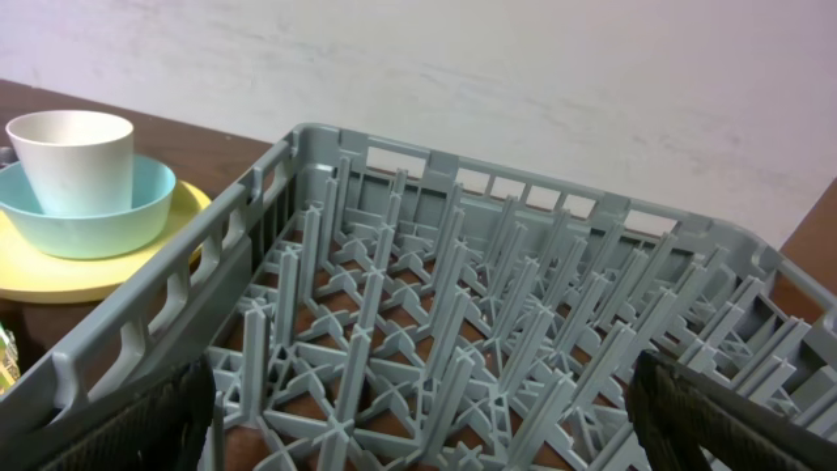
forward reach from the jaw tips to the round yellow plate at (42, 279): 0.18 metres
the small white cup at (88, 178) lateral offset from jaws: Left: 0.24 metres
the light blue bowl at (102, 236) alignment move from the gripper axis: Left: 0.23 metres and down: 0.06 metres
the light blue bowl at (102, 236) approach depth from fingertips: 0.21 metres
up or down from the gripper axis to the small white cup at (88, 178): Down
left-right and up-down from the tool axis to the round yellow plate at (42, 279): Left: 0.27 metres and down: 0.08 metres
